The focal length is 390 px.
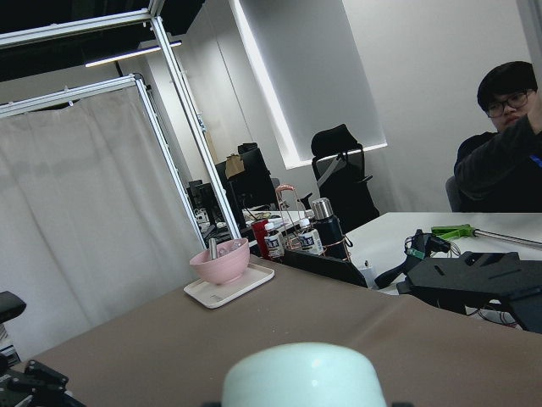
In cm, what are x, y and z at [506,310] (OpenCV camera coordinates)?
(36.6, 17.0, 61.2)

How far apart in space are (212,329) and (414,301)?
1.533 ft

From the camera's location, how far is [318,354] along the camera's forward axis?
13.2 centimetres

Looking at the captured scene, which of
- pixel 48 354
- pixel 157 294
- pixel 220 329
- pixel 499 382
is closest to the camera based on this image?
pixel 499 382

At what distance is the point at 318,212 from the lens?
47.95 inches

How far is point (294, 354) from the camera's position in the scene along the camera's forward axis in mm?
132

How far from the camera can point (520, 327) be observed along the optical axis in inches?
24.95

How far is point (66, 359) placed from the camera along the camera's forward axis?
1.069m

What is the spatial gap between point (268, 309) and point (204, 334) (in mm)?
158

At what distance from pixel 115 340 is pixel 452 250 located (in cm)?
92.6

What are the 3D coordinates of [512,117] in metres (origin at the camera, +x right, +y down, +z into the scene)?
(0.739, -0.260, 1.199)

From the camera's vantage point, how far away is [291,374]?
125 millimetres

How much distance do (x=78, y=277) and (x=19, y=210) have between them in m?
0.383

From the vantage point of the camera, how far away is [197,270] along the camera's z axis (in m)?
1.206

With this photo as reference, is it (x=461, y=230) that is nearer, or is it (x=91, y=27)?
(x=461, y=230)

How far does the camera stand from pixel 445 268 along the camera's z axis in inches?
30.03

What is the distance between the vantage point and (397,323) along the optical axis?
0.669 metres

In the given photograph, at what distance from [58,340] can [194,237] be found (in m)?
0.745

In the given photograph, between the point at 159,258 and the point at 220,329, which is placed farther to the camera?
the point at 159,258

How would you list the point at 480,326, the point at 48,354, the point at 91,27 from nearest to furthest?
the point at 480,326
the point at 48,354
the point at 91,27

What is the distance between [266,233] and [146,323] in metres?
0.467

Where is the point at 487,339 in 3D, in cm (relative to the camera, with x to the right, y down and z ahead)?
(30.2, 19.2, 54.7)

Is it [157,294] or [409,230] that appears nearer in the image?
[409,230]
